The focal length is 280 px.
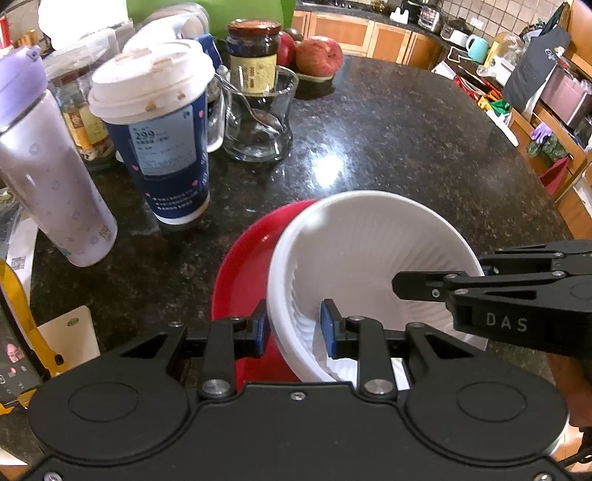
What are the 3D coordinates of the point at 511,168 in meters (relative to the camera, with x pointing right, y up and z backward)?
(0.392, 0.134, -0.386)

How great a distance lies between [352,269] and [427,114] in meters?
0.403

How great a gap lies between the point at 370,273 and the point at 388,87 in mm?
447

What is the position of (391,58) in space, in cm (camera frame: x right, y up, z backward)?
(91.6, 181.6, -220.0)

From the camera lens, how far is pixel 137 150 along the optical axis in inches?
6.04

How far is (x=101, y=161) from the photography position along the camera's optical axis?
264 millimetres

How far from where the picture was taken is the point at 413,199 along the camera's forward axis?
29.5cm

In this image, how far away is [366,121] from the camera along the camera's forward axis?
371 mm

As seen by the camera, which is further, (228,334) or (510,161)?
(510,161)

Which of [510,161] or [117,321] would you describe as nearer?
[117,321]

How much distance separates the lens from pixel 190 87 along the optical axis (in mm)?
138

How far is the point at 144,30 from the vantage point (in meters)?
0.186

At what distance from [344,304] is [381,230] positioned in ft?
0.175

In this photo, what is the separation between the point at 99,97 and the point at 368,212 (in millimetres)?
183

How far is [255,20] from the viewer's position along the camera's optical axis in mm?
257

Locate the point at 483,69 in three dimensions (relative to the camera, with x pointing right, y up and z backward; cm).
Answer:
(136.4, 127.8, -141.0)

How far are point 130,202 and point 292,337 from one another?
236mm

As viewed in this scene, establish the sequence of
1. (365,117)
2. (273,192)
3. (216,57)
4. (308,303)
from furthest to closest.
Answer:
(365,117), (216,57), (273,192), (308,303)

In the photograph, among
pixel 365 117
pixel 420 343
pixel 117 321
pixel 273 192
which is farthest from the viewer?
pixel 365 117

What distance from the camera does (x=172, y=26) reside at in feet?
0.820

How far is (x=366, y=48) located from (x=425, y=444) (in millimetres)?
2854

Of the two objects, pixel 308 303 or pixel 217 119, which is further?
pixel 217 119

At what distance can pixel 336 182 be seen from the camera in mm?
293
